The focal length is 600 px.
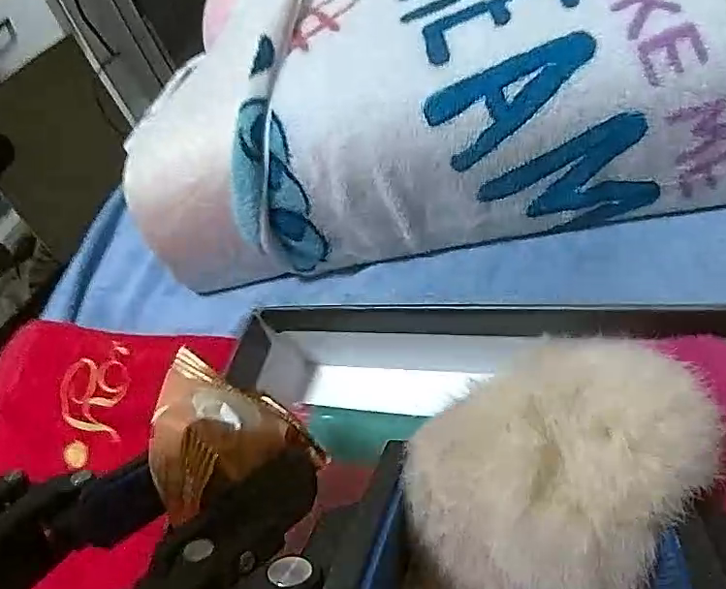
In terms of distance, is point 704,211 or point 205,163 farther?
point 205,163

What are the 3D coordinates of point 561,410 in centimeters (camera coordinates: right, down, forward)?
(3.6, 2.1, 10.3)

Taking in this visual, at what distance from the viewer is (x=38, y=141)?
1.144m

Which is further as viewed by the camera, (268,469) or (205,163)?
(205,163)

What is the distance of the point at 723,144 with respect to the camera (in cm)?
20.7

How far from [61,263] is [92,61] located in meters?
0.865

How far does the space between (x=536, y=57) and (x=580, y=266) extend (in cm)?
9.2

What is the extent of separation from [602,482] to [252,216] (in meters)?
0.223

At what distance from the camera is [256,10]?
1.087ft

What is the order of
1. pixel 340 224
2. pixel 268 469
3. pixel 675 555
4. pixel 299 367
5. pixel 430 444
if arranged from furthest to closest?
pixel 340 224 → pixel 299 367 → pixel 268 469 → pixel 430 444 → pixel 675 555

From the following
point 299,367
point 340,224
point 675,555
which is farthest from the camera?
point 340,224

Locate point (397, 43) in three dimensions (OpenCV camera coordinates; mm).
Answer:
(11, -112, 251)

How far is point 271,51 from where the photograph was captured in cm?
27.8

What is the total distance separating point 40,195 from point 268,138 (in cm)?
135.2

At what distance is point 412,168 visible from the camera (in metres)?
0.251

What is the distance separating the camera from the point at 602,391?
10.1 centimetres

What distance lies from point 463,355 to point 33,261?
1818 mm

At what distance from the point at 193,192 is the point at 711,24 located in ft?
0.808

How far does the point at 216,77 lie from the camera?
306 millimetres

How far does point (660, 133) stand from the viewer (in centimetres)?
21.2

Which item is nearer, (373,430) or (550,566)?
(550,566)

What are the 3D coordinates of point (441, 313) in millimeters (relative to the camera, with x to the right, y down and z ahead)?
(26, 6, 198)

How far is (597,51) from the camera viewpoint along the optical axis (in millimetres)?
207
